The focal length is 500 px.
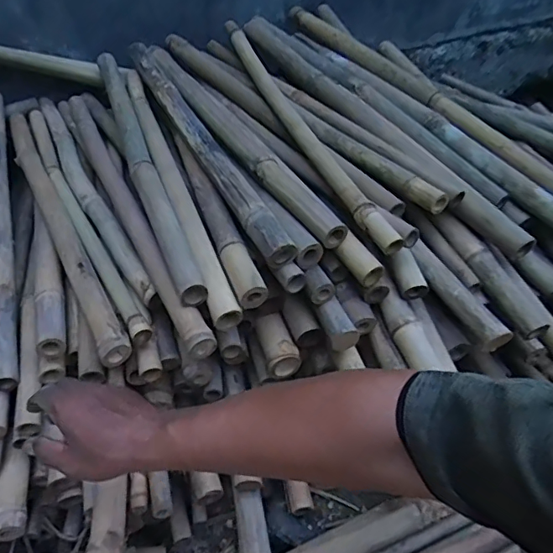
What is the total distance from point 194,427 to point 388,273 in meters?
0.337

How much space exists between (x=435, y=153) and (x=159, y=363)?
0.505 m

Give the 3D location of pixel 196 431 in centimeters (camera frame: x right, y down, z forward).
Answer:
(-6.5, 12.5, 40.5)

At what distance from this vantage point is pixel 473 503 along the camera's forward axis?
31.4cm

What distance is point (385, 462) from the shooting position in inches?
13.81

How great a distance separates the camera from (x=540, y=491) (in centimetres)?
26.3

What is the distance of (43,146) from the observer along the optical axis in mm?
853

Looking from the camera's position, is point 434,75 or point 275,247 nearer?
point 275,247

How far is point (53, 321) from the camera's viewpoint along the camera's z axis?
61.1cm

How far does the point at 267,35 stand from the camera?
2.893 ft

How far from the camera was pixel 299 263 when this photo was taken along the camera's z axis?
0.600 meters

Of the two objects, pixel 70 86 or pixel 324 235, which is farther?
pixel 70 86

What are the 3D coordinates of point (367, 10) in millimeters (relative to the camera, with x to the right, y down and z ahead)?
(187, -550, 1023)

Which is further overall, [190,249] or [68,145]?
[68,145]

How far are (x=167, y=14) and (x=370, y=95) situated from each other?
0.427 metres

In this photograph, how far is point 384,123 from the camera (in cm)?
77.4

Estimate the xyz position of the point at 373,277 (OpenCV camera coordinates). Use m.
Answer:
(0.116, 0.001, 0.608)

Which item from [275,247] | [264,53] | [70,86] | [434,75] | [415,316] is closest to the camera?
[275,247]

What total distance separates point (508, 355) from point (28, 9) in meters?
1.010

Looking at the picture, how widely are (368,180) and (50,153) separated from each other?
547 mm

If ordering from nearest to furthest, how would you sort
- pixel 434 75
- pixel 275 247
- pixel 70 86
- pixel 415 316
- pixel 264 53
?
1. pixel 275 247
2. pixel 415 316
3. pixel 264 53
4. pixel 70 86
5. pixel 434 75

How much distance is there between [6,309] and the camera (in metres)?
0.640

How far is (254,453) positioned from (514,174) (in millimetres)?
573
